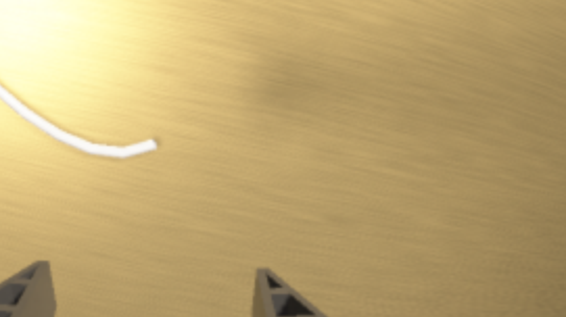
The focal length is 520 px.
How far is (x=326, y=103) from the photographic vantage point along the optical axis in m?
0.240

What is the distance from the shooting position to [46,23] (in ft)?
0.682

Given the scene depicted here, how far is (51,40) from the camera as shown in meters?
0.211

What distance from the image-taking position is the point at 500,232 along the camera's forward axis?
28.7 cm

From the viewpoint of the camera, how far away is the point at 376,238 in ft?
0.910

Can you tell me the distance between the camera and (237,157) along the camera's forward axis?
247 mm

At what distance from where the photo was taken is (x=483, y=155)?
0.262m

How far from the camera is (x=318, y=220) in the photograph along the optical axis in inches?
10.54
